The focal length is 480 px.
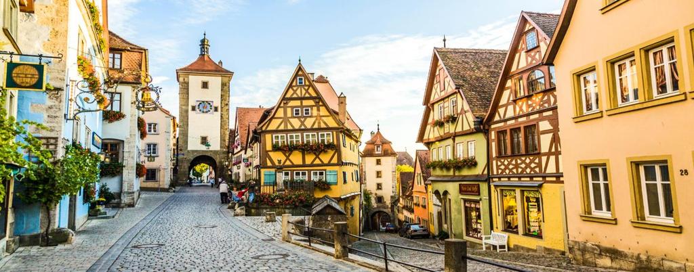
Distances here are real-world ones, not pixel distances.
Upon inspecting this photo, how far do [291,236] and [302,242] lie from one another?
1491 millimetres

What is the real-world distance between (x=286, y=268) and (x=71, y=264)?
15.8ft

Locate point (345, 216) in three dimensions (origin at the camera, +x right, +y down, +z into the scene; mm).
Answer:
(-36, 2851, 17031)

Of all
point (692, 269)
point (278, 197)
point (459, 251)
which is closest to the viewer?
point (459, 251)

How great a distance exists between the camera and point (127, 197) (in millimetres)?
26844

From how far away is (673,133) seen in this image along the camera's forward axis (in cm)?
1029

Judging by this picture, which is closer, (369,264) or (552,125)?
(369,264)

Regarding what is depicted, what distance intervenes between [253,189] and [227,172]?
2778 centimetres

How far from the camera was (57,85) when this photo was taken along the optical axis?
14516mm

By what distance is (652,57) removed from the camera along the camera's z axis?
1096 cm

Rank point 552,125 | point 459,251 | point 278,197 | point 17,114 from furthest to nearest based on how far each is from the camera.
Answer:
point 278,197 → point 552,125 → point 17,114 → point 459,251

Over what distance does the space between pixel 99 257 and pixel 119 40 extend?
20.2 metres

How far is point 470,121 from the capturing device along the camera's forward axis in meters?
20.9

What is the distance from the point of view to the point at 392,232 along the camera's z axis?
50.5 m

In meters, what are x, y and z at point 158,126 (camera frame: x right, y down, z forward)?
(-17.32, -0.84, 44.41)

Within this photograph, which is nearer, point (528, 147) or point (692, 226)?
point (692, 226)

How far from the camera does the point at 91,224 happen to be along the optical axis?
18891 millimetres

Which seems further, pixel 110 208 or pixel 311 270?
pixel 110 208

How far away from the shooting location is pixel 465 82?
22.2 m

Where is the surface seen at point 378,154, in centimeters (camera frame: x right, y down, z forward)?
(407, 241, 6250)

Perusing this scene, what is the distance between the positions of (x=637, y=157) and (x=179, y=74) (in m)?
50.8

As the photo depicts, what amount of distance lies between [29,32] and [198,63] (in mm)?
43324

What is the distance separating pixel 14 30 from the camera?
10.8m
